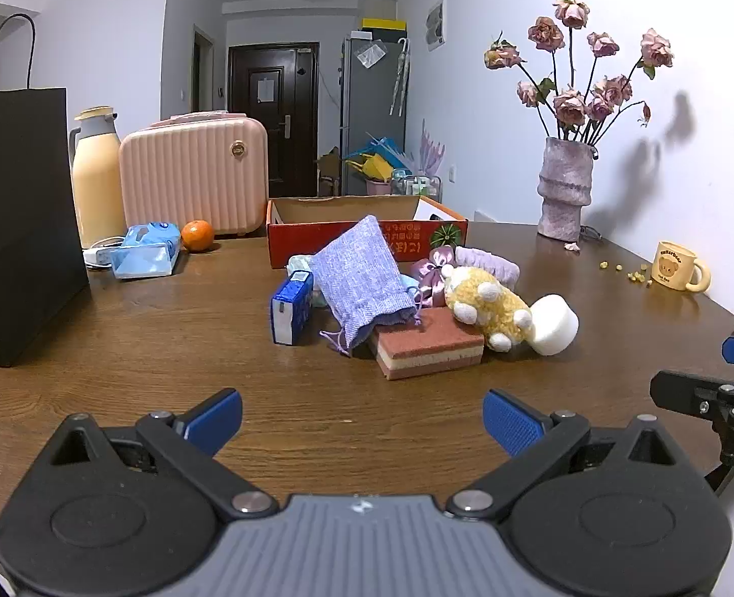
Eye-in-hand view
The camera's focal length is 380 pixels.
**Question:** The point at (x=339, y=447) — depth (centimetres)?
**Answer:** 25.7 centimetres

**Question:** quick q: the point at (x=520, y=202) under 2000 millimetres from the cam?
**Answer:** Yes

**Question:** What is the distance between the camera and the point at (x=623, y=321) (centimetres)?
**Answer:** 44.0 centimetres

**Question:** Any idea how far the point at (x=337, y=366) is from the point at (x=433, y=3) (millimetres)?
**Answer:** 2712 millimetres

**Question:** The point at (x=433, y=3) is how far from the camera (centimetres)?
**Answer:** 199.9 centimetres

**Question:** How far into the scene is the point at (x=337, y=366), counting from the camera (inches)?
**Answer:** 13.7 inches

